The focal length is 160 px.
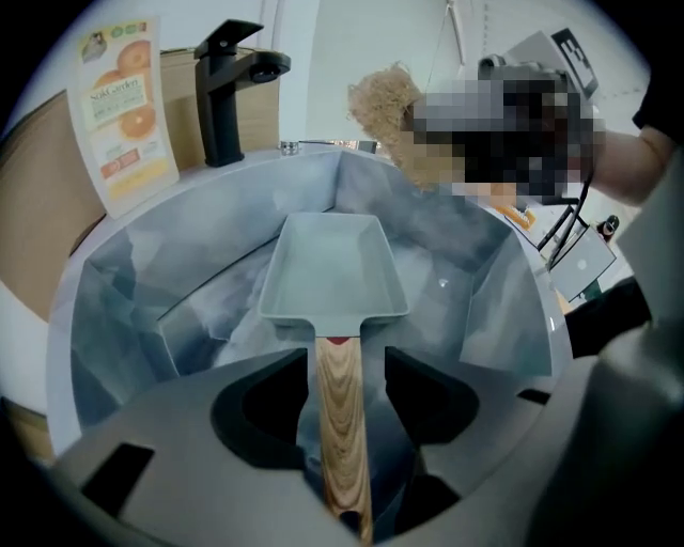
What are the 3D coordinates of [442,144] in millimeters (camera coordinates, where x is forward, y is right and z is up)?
(77, 61, 79)

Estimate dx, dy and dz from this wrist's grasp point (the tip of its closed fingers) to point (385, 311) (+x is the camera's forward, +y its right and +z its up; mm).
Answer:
(94, 44, -1)

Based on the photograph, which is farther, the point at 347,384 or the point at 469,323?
the point at 469,323

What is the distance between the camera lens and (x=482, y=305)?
0.617 ft

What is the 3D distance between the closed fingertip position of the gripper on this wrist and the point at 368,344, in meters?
0.073

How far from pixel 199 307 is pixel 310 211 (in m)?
0.256

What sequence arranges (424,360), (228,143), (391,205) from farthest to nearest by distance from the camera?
(391,205) > (228,143) > (424,360)

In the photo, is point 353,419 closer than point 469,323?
Yes

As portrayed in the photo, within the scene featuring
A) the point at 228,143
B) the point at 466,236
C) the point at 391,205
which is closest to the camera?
the point at 228,143

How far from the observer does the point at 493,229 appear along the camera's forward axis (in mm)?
203

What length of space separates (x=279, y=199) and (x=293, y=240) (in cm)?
7.4

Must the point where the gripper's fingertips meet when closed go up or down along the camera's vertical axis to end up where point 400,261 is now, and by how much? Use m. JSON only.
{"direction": "up", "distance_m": 0.069}

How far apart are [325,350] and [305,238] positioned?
0.689ft

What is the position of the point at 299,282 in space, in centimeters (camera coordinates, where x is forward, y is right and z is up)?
(22.1, -6.4, -1.8)

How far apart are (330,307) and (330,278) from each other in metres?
0.047

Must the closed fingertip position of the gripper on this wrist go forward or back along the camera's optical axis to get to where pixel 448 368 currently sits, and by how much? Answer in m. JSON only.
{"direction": "back", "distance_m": 0.053}

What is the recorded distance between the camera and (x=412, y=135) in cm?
7.4

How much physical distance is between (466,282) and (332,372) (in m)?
0.276

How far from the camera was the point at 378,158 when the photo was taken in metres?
0.265

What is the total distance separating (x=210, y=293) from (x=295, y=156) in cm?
23.9

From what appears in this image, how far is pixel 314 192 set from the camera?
0.964ft

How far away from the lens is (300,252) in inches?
10.24

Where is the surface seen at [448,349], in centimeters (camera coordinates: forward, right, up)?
(17.2, 13.1, -10.2)

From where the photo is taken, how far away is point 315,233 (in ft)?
0.956

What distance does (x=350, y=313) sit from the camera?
0.650 ft

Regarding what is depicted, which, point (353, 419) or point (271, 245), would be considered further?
point (271, 245)

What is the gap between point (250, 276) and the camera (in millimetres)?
220
